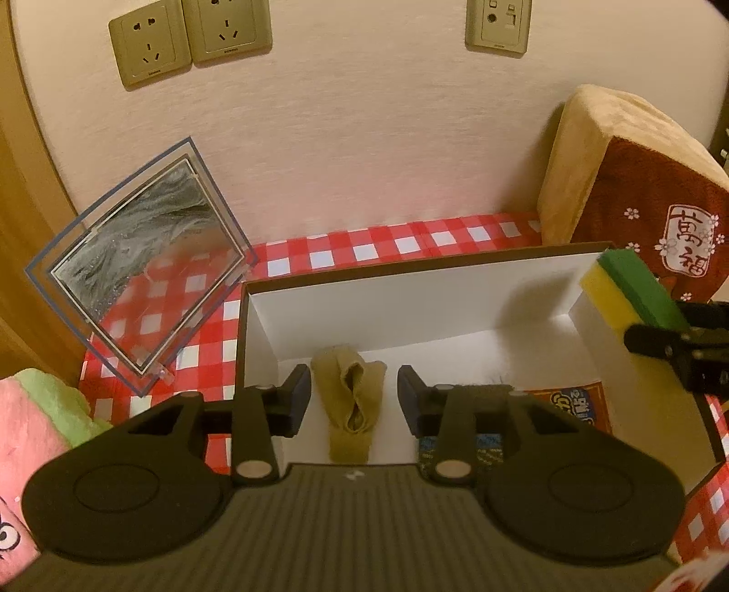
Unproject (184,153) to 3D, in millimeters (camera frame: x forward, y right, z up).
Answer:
(306, -178, 143)

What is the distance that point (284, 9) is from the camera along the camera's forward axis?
24.7 cm

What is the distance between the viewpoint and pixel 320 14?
25.8cm

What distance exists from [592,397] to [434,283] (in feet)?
0.716

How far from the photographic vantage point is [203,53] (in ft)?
0.855

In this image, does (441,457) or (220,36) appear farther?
(220,36)

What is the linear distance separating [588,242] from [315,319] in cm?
26.1

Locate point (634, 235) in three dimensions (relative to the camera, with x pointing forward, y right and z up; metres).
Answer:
(0.247, 0.277, 0.053)

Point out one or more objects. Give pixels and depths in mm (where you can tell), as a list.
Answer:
- crumpled tan fabric sock (349,404): 277 mm
- white-walled cardboard box (254,328)

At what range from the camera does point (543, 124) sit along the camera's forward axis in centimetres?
38.0

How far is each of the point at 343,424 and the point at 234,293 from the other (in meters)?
0.208

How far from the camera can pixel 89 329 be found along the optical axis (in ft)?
0.787

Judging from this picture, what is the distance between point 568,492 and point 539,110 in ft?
1.560

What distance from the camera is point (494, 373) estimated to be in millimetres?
308

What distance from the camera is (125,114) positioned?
0.282 meters

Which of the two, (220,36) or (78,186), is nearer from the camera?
(220,36)

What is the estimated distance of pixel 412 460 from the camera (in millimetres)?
259

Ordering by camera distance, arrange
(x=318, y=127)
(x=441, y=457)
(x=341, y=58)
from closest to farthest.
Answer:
1. (x=441, y=457)
2. (x=341, y=58)
3. (x=318, y=127)
